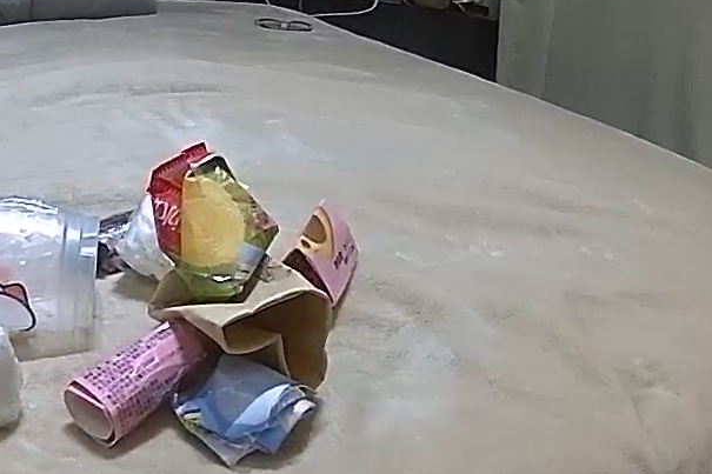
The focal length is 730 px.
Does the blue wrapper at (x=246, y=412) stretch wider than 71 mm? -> no
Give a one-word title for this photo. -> Packaging
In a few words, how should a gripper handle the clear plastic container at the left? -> Gently, without squeezing hard
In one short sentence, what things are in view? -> A clear plastic container, a crumpled snack packet, a brown paper item, pink packaging and a folded blue item lie on a pale surface.
